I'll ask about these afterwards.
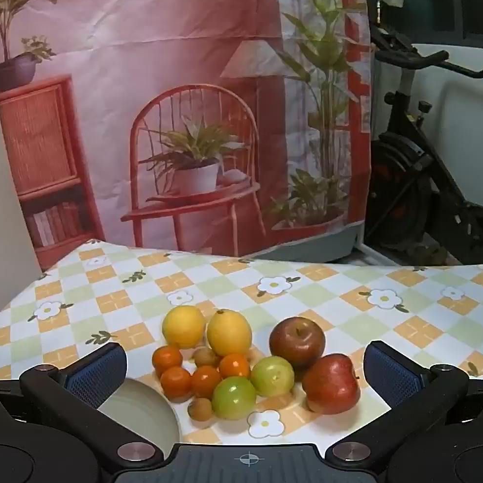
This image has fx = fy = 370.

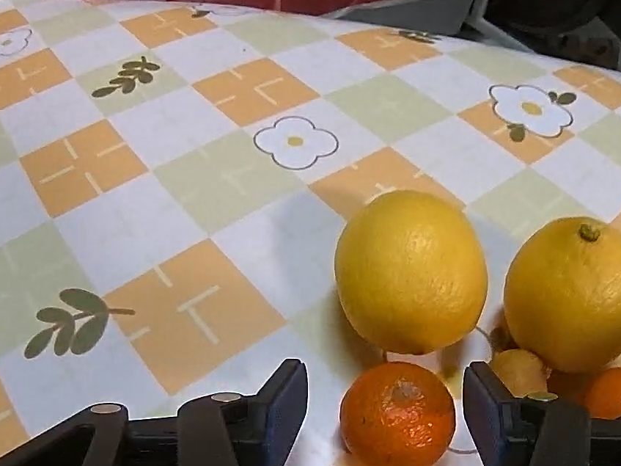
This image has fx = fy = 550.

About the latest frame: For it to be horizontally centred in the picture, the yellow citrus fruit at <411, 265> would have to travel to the left.
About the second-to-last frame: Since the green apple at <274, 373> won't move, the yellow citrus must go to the right in the image to meet it.
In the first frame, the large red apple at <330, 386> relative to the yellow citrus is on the right.
